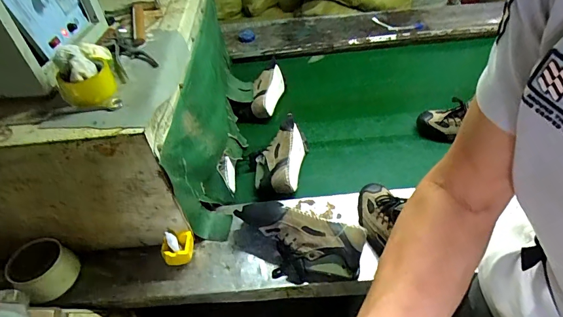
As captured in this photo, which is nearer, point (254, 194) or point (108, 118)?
point (108, 118)

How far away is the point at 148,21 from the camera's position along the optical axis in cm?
93.5

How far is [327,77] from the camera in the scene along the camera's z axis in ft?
4.382

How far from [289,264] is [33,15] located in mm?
732

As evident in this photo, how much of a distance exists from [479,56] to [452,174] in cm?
118.0

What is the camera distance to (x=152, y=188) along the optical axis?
28.24 inches

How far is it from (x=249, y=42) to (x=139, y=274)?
3.291 feet

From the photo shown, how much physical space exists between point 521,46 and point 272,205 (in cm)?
58.0

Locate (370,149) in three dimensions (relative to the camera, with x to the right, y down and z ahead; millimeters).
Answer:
(252, -27, 1042)

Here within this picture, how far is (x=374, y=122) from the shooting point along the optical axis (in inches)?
45.40

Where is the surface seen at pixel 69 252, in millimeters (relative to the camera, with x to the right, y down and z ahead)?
(-465, 205, 801)

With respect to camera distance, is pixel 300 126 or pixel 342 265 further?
pixel 300 126

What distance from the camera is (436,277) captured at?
34.5 centimetres

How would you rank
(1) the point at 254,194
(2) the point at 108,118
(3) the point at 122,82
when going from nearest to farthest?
1. (2) the point at 108,118
2. (3) the point at 122,82
3. (1) the point at 254,194

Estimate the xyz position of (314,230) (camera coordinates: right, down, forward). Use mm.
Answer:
(69, 150, 766)

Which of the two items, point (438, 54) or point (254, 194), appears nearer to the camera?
point (254, 194)

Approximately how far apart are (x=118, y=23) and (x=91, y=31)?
0.077 m

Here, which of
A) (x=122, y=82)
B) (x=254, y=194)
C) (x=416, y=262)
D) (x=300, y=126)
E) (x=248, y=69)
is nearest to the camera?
(x=416, y=262)

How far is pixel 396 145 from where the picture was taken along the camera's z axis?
1.046 metres

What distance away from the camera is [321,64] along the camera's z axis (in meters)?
1.407

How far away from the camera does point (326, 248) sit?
2.487 feet

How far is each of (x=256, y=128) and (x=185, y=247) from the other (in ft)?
1.658

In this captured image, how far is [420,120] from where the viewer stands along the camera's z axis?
1.102 m
